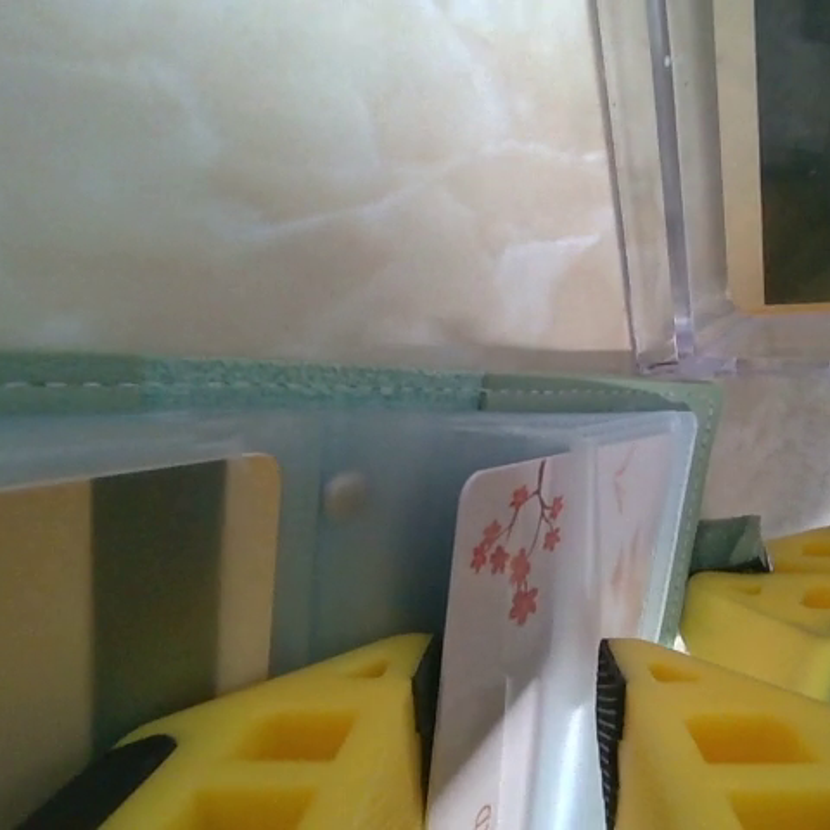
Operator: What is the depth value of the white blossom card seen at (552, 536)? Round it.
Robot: ~9cm
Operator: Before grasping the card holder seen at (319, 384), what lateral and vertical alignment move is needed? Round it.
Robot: left: 2cm, then up: 4cm
